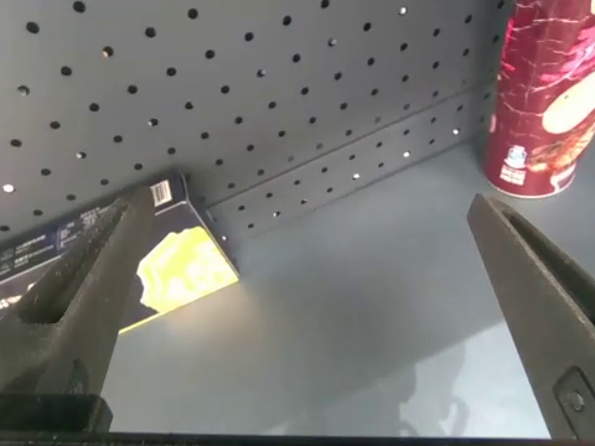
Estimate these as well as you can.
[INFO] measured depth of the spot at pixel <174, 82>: 24 centimeters.
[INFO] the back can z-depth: 26 centimeters.
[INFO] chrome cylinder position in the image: Not in frame.
